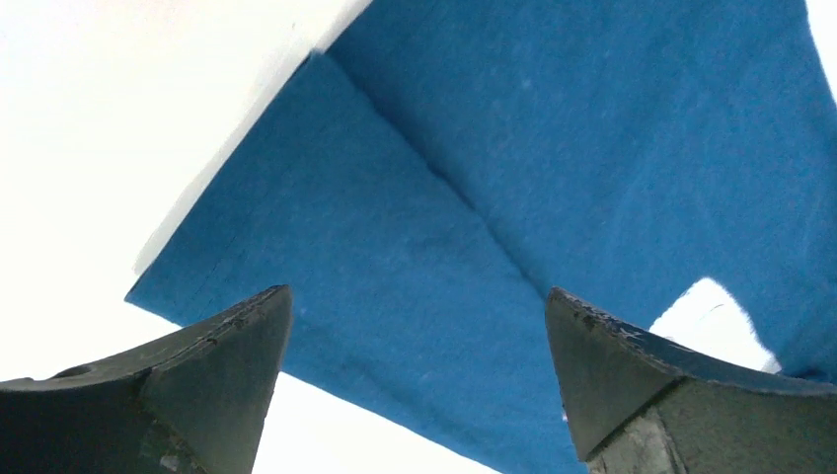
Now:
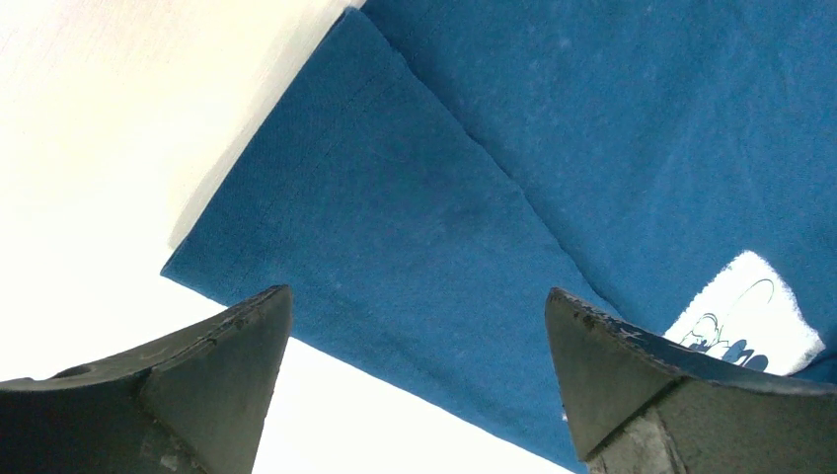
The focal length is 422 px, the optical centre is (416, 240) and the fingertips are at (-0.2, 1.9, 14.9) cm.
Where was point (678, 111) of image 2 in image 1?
[636, 147]
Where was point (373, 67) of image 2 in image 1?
[338, 106]
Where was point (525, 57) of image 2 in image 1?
[487, 97]
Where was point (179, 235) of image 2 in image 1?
[143, 263]
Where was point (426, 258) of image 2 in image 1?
[390, 284]
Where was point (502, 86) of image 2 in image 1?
[465, 123]
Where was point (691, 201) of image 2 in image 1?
[650, 231]
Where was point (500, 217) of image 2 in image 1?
[463, 247]
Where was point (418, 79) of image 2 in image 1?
[382, 117]
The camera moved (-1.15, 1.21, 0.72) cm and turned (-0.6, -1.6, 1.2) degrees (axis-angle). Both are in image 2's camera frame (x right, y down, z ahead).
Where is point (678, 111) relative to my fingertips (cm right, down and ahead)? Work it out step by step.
Match in image 1: (636, 147)
Lens distortion: small
With the camera's turn undone = (636, 147) rotated by (0.6, 1.6, -1.2) degrees = (650, 136)
Parallax in x = 650 - 678 = -28 px
Pixels from centre = 650 - 416 = 234 px
Depth = (focal length · move right - pixels from centre · move ahead) / parallax = (422 · (-1.15) - 234 · 0.72) / (-28) = (-485.3 - 168.48) / (-28) = -653.78 / (-28) = 23.3 cm
Right of the camera ≈ 14.7 cm
Down from the camera ≈ -7.2 cm
Offset = (right, down, depth) - fingertips = (14.7, -7.2, 23.3) - (-0.2, 1.9, 14.9) = (14.9, -9.1, 8.4) cm
Between the fingers? no
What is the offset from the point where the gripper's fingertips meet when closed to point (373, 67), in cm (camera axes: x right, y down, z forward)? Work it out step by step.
Match in image 1: (338, 106)
Lens distortion: small
With the camera's turn undone = (338, 106) rotated by (0.6, 1.6, -1.2) degrees = (347, 103)
Parallax in y = 103 - 67 = 36 px
Pixels from centre = 103 - 240 = -137 px
Depth = (focal length · move down - pixels from centre · move ahead) / parallax = (422 · 1.21 - (-137) · 0.72) / 36 = (510.62 - (-98.64)) / 36 = 609.26 / 36 = 16.9 cm
Right of the camera = (x - centre x) · depth / focal length = (373 - 416) · 16.9 / 422 = -1.7 cm
Down from the camera = (y - centre y) · depth / focal length = (67 - 240) · 16.9 / 422 = -6.9 cm
Offset = (right, down, depth) - fingertips = (-1.7, -6.9, 16.9) - (-0.2, 1.9, 14.9) = (-1.5, -8.8, 2.0) cm
Between the fingers? no
